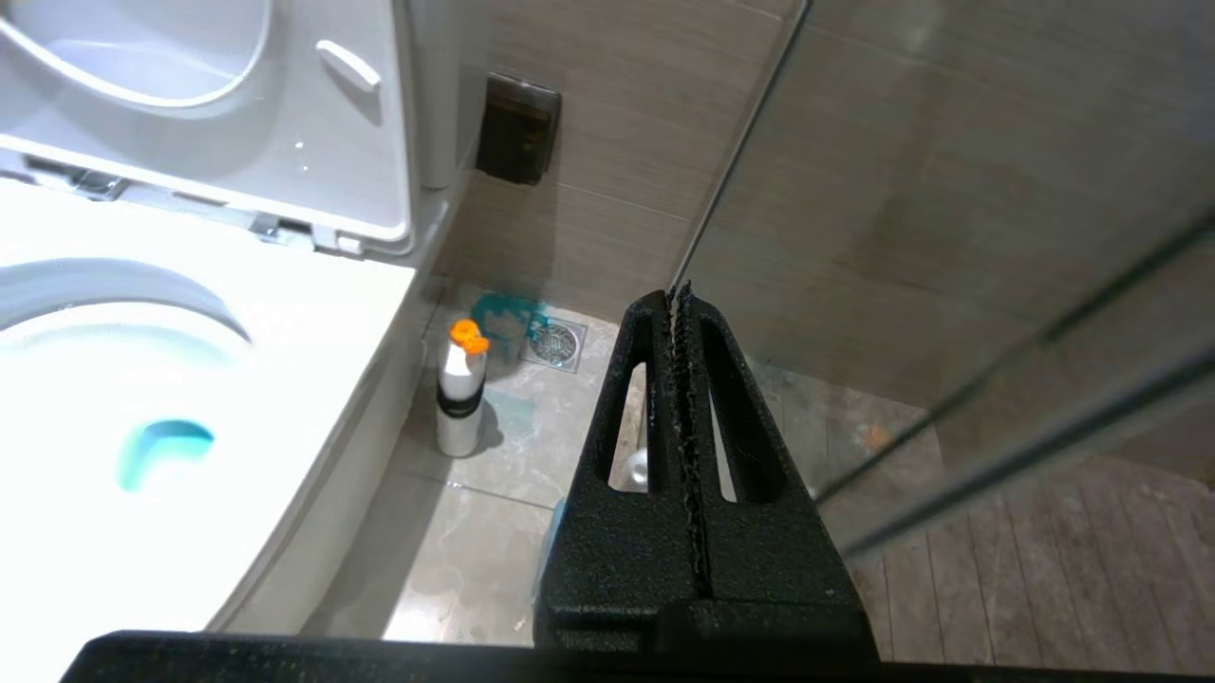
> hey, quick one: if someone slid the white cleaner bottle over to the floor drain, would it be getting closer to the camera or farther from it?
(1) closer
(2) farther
(2) farther
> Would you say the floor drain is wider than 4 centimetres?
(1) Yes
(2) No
(1) Yes
